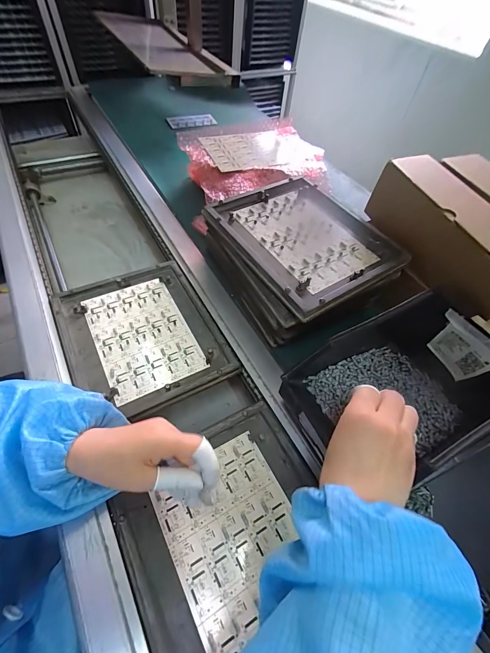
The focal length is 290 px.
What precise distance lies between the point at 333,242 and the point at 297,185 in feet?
0.466

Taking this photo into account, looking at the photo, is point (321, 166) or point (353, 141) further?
point (353, 141)

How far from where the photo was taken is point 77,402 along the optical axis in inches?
10.79

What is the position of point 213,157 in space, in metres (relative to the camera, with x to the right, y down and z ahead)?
(-0.065, -0.343, 0.608)

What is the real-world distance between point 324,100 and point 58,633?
190.9cm

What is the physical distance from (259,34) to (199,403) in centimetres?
144.4

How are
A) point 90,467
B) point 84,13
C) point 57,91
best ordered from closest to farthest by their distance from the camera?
point 90,467 < point 57,91 < point 84,13

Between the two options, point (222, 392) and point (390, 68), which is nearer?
point (222, 392)

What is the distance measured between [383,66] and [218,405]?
5.573 feet

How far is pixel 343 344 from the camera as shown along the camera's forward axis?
1.265 ft

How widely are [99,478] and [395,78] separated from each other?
1912 millimetres

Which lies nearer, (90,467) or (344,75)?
(90,467)

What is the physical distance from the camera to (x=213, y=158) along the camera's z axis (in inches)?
23.71

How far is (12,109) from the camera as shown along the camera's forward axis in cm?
111.4

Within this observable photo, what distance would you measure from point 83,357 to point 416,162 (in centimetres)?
54.7

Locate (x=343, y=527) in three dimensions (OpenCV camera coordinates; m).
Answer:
(0.061, 0.126, 0.179)

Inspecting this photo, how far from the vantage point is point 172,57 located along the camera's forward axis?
81.6cm

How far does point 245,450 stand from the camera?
0.347m

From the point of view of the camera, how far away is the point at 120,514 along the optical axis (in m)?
0.288

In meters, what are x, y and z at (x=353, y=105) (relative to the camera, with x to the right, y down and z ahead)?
(0.544, -1.105, 1.515)

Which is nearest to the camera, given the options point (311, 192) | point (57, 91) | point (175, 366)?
point (175, 366)

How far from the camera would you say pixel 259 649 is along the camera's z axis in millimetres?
187

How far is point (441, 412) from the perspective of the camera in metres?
0.350
